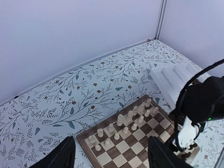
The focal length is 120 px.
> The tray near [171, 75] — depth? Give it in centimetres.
54.0
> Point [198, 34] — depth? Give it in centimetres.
56.5
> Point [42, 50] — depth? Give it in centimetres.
42.0
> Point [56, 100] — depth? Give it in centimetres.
42.9
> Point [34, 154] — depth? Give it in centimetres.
27.8
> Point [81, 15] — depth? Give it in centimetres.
43.4
